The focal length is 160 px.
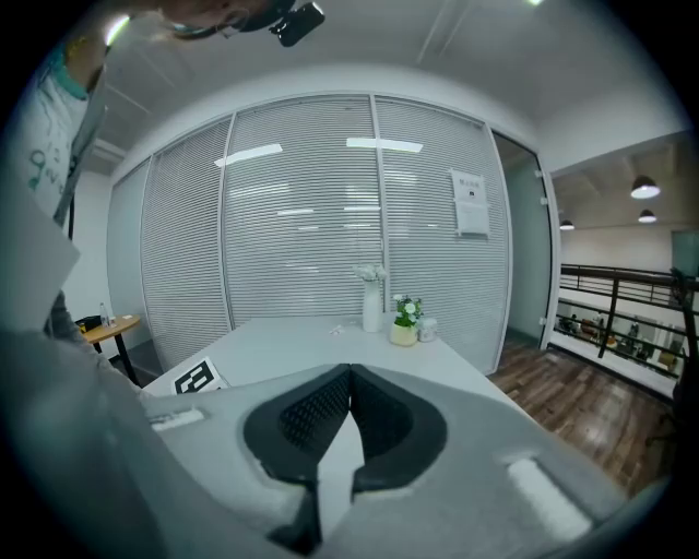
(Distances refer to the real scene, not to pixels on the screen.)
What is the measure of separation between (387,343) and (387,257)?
565mm

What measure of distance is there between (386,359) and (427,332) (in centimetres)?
20.9

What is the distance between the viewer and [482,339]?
44.76 inches

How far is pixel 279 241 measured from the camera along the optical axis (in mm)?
991

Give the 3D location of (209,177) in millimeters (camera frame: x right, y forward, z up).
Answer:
(-1070, 902, 783)

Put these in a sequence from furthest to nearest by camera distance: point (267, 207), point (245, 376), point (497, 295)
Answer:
point (497, 295), point (267, 207), point (245, 376)

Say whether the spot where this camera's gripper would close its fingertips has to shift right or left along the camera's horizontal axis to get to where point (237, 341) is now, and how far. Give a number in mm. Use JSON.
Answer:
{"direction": "left", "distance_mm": 510}

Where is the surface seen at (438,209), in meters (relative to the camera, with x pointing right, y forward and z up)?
(0.623, 1.021, 0.499)

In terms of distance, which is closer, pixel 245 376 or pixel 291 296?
pixel 245 376

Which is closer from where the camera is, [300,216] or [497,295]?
[300,216]

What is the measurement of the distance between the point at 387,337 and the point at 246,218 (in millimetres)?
1117

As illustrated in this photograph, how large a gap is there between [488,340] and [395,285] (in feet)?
3.43

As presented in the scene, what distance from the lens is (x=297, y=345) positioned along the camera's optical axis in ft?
2.06

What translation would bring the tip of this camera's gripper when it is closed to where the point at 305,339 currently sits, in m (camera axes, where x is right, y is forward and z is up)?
(-0.191, 0.590, -0.210)

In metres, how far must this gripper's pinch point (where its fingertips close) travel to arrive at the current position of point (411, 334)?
0.55

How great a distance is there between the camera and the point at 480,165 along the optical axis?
100.1cm

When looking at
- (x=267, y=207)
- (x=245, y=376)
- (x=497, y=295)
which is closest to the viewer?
(x=245, y=376)

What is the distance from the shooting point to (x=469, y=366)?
39.7 centimetres

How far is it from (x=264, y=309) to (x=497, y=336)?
193.8 cm

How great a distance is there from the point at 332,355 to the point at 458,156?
1.62 metres

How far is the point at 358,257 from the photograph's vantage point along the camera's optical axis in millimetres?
1028

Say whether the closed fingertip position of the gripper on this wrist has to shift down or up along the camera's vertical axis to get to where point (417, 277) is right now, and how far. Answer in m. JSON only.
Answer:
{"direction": "up", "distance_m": 0.067}

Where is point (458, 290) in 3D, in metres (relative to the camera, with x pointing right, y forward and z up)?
(0.799, 1.084, -0.081)

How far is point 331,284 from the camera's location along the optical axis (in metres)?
1.03

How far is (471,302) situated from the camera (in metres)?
1.10

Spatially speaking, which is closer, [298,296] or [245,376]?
[245,376]

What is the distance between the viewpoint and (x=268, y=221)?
3.198 ft
